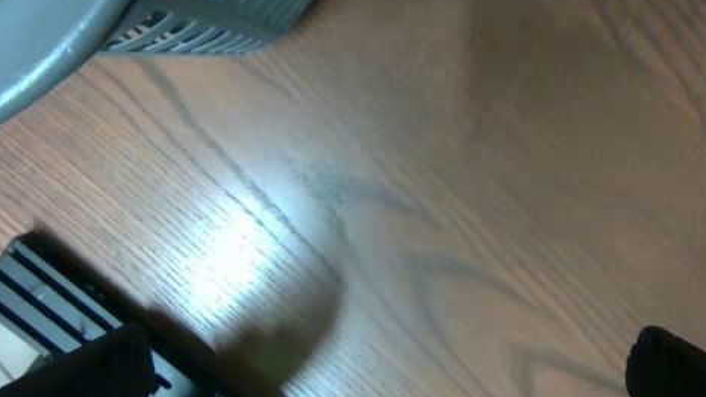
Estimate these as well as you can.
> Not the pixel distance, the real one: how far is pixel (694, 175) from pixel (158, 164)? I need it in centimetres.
40.6 centimetres
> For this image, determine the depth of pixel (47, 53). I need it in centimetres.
9.6 centimetres
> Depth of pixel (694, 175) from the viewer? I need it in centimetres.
35.0 centimetres
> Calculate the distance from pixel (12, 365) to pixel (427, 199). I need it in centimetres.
35.3 centimetres
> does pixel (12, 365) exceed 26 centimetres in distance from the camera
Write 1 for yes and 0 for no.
1
